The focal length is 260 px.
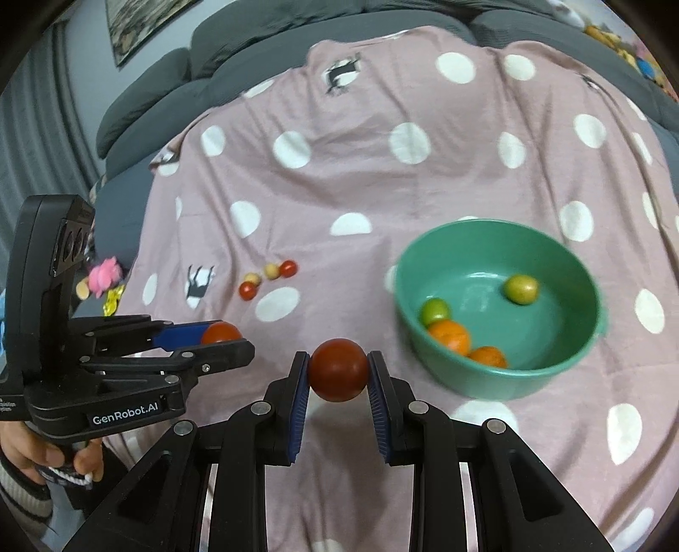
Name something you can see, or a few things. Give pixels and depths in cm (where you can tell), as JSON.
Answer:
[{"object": "green bowl", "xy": [488, 382], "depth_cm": 15.2}, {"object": "grey sofa", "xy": [170, 81]}]

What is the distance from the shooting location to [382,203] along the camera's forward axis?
43.1 centimetres

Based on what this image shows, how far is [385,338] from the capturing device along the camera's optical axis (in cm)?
23.7

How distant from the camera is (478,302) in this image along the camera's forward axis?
27.9cm

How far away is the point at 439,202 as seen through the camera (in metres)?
0.410

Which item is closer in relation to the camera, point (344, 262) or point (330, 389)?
point (330, 389)

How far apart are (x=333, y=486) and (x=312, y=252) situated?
334 mm

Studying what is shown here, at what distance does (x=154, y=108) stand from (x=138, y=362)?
0.963 m

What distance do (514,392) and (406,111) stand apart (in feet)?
1.354

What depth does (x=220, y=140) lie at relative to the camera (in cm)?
42.9

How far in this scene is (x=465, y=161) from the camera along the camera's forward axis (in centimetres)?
37.4

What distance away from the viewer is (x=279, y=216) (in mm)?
455

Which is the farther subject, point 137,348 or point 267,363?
point 267,363

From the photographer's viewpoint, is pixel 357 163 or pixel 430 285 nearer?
pixel 430 285

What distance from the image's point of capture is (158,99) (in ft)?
1.818

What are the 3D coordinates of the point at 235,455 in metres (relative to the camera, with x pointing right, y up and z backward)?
(-0.027, -0.043, -0.055)

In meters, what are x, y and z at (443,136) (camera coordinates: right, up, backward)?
(0.174, 0.256, -0.354)

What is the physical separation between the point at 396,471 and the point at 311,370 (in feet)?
0.398
